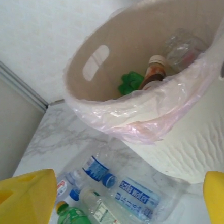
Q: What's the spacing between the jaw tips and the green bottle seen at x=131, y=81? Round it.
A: roughly 13 in
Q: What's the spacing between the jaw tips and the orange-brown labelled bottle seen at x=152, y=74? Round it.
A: roughly 11 in
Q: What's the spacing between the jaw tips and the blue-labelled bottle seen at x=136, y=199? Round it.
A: roughly 13 in
